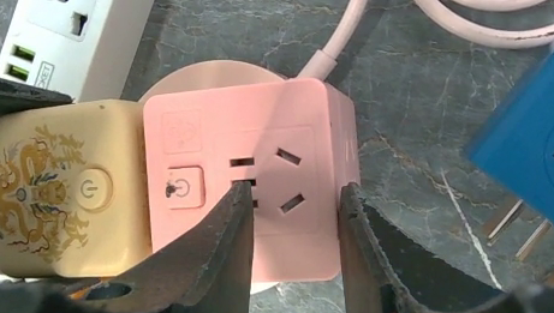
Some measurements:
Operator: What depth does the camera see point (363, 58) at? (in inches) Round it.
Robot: About 9 inches from the camera.
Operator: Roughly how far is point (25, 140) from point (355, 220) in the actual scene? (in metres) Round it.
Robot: That's roughly 0.12 metres.
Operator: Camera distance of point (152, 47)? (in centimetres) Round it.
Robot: 26 centimetres or so.
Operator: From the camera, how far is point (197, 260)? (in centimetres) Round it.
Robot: That's 9 centimetres.
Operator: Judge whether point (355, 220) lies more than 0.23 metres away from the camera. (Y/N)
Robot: N
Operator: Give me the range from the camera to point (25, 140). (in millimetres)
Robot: About 175 millimetres from the camera.
